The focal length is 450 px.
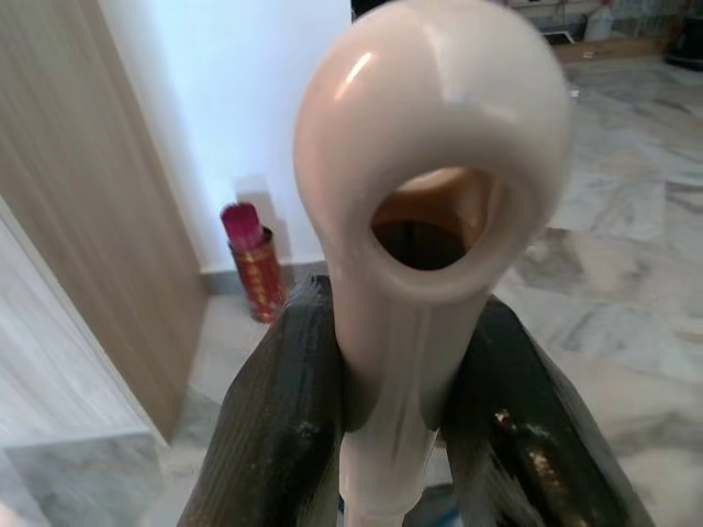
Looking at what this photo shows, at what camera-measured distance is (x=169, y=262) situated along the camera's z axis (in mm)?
925

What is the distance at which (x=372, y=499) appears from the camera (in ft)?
0.345

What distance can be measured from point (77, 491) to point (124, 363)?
0.944ft

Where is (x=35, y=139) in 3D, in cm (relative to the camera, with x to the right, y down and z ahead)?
(-40.9, -15.7, 56.4)

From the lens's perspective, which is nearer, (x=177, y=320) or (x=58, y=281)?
(x=58, y=281)

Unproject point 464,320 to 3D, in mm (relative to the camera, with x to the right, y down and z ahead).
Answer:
(15, 8, 62)

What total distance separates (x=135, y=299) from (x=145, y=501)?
35.7 centimetres

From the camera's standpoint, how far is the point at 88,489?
79.9 centimetres

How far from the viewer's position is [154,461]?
2.717 feet

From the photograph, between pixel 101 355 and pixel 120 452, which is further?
pixel 120 452

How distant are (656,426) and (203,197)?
1.032m

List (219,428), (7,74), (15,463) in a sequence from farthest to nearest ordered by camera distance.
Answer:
(15,463) > (7,74) > (219,428)

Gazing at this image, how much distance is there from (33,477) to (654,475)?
3.686 ft

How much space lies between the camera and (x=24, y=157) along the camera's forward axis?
542 mm

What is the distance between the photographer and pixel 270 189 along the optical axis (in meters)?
1.007

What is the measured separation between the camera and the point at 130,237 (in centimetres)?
78.6

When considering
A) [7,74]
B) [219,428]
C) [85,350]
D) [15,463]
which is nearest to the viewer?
[219,428]

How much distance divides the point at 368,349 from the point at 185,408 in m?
0.953

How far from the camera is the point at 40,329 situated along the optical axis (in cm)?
62.9

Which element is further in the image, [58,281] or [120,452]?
[120,452]

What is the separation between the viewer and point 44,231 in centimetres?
56.1

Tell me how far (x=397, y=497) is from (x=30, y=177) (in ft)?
2.057

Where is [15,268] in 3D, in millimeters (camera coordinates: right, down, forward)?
(-433, 7, 562)
